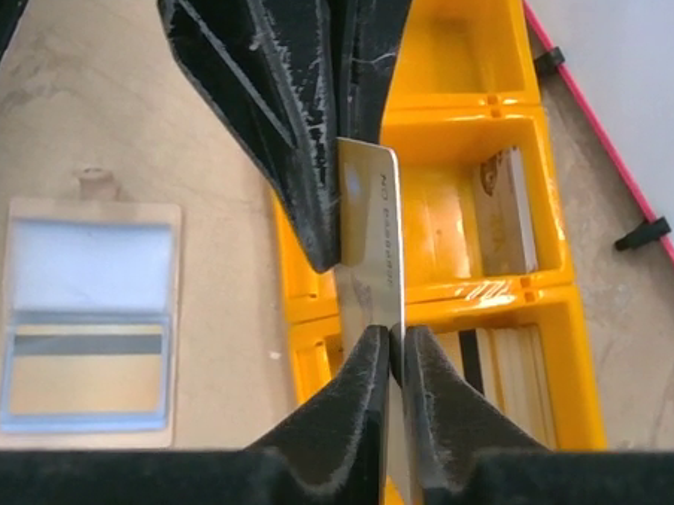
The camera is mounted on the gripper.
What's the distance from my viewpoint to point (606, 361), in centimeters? 46.6 centimeters
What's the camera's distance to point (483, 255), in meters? 0.462 meters
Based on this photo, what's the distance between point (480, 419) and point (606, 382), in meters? 0.424 meters
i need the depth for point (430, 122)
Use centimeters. 40.2 centimeters
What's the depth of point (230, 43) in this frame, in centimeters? 16.8 centimeters
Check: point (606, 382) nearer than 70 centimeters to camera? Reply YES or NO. YES
